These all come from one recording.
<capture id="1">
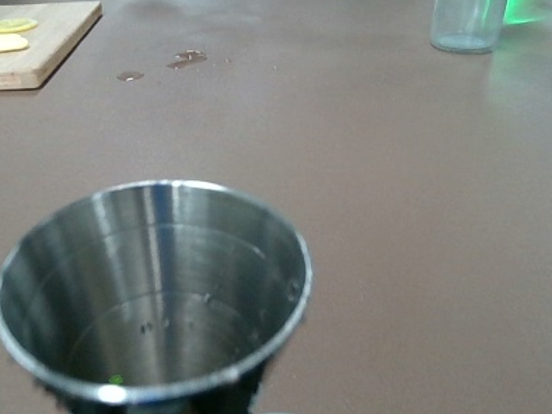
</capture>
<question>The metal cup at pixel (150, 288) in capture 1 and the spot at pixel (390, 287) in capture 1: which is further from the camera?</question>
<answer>spot at pixel (390, 287) in capture 1</answer>
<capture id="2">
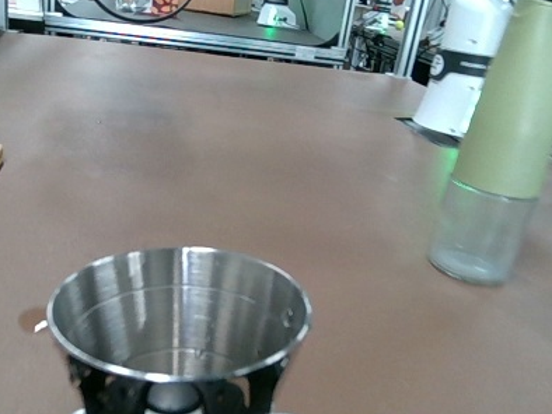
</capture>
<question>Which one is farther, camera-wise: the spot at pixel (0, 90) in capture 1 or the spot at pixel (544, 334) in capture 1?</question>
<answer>spot at pixel (0, 90) in capture 1</answer>
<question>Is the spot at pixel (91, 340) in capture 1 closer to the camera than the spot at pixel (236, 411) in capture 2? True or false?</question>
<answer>false</answer>
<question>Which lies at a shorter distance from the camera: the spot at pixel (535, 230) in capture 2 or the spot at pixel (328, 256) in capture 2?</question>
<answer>spot at pixel (328, 256) in capture 2</answer>
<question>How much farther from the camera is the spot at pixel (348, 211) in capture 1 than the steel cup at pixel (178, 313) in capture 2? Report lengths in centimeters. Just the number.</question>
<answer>19.5</answer>
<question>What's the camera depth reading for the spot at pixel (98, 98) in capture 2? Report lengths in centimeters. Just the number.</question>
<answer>89.1</answer>
